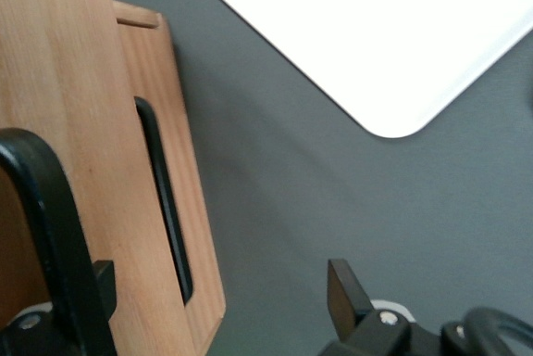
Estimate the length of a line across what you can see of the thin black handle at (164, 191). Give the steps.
Actual size ≈ 15.6 cm
Edges: (142, 98), (190, 296)
Size in pixels = √((190 - 142)² + (296 - 98)²) = 204 px
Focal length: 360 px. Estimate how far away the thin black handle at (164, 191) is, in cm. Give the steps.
Depth = focal length · actual size / size in pixels = 360 · 15.6 / 204 = 27.5 cm
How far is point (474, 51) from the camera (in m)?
0.296
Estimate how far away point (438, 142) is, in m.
0.322
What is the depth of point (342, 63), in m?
0.326
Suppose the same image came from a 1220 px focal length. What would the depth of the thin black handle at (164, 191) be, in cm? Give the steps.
Depth = focal length · actual size / size in pixels = 1220 · 15.6 / 204 = 93.3 cm
